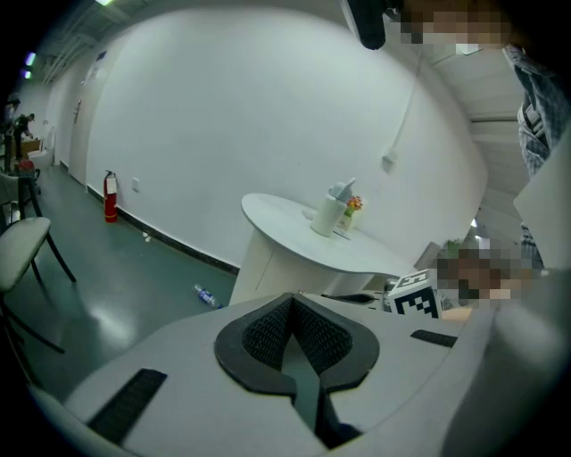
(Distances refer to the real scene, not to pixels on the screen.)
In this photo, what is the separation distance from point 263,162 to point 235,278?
2.918 feet

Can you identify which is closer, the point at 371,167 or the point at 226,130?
the point at 226,130

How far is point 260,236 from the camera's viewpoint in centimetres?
43.5

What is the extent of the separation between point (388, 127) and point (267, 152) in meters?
0.832

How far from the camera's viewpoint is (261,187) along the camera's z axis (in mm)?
798

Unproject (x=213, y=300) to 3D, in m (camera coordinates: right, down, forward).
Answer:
(-0.485, 0.450, 0.734)

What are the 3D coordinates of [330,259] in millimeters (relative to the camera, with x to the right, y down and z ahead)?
(99, 73, 318)

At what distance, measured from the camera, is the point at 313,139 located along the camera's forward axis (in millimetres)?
699

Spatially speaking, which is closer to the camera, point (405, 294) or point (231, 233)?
point (405, 294)

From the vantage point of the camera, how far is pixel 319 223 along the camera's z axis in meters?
0.443

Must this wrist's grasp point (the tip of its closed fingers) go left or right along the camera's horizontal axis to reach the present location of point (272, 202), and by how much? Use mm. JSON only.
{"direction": "left", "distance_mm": 82}

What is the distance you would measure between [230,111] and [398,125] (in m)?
1.105

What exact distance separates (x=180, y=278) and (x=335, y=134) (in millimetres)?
1393

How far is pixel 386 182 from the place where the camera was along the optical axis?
79.9 cm

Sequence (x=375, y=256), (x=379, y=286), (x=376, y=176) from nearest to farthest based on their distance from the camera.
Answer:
(x=375, y=256)
(x=379, y=286)
(x=376, y=176)

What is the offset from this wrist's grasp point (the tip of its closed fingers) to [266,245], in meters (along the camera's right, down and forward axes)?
(-0.081, -0.003, 0.301)

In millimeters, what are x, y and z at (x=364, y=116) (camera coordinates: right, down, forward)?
(468, -714, 637)

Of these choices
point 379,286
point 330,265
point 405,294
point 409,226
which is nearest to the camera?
point 405,294

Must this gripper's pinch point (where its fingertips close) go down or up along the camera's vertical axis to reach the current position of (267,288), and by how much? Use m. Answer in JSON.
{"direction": "down", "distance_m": 0.152}

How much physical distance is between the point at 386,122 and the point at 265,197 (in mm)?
950

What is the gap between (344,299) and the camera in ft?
0.753

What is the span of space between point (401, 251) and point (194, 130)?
6.099ft

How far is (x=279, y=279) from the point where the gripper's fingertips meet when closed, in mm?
323

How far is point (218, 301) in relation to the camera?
2.537ft

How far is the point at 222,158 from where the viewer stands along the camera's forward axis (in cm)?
71.8

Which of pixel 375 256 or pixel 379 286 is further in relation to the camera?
pixel 379 286

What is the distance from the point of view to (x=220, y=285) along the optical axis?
89.7cm
